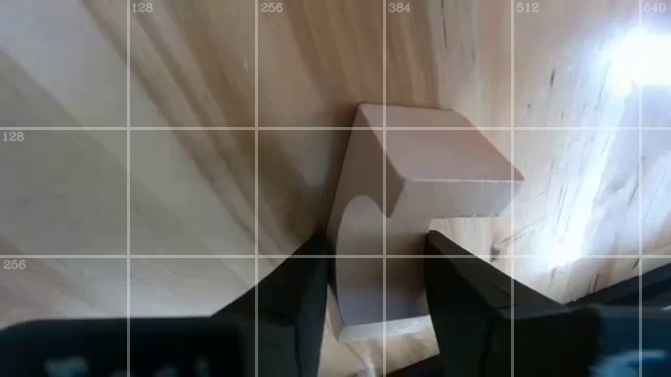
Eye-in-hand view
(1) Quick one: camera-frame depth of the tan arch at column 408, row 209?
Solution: 2.7in
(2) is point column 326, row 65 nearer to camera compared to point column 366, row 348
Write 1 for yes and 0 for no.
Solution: 1
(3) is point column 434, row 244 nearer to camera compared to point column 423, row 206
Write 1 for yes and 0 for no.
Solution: 0
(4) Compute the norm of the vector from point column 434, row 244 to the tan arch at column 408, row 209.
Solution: 1.1in
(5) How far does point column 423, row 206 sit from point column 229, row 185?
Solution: 2.1in
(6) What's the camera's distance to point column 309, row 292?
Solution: 2.9in
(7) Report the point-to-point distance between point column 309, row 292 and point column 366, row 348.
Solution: 4.8in
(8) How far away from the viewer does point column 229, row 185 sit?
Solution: 3.7in
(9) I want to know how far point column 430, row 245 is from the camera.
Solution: 3.7in
